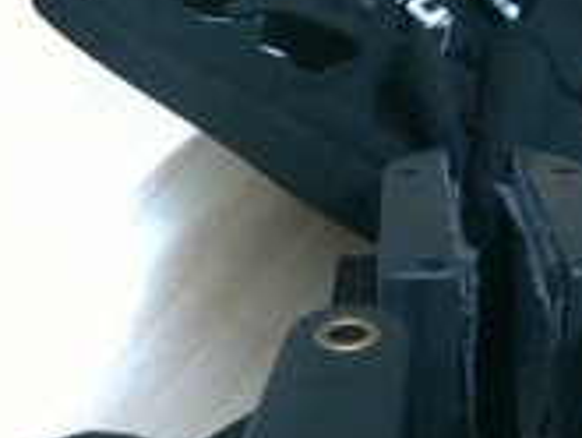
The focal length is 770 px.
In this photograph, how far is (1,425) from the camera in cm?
15.2

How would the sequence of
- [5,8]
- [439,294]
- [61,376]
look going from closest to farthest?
1. [439,294]
2. [61,376]
3. [5,8]

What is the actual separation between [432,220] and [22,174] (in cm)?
11.3

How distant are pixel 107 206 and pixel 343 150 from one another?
2.47 inches

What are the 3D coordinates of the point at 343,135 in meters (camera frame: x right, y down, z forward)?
(0.010, -0.015, 0.136)

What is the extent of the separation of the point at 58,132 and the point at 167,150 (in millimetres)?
24

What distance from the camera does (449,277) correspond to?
0.254ft

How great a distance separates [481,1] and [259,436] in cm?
16.5

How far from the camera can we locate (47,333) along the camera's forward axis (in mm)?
160

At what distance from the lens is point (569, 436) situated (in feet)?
0.249

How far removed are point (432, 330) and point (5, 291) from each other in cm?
11.0

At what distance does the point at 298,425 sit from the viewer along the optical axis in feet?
0.206

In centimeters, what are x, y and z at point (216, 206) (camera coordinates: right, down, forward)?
(-1.5, -0.3, 17.4)

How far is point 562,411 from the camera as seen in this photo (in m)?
0.075

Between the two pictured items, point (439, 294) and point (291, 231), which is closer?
point (439, 294)

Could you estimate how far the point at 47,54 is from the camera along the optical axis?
18.9 cm

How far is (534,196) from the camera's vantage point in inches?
3.59

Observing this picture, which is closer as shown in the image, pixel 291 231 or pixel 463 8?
pixel 291 231

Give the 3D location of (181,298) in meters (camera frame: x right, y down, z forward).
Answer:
(-0.022, 0.016, 0.164)

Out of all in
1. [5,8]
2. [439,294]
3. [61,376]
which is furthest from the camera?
[5,8]

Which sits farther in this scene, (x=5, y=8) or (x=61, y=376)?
(x=5, y=8)

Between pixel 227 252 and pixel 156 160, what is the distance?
0.027 metres

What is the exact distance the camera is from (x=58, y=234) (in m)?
0.169
